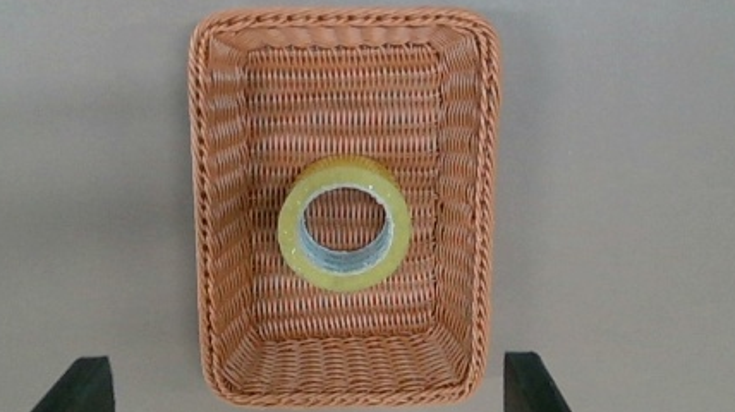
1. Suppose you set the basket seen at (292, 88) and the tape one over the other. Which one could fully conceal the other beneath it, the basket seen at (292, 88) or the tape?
The basket.
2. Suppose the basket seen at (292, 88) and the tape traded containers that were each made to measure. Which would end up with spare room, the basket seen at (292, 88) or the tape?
The tape.
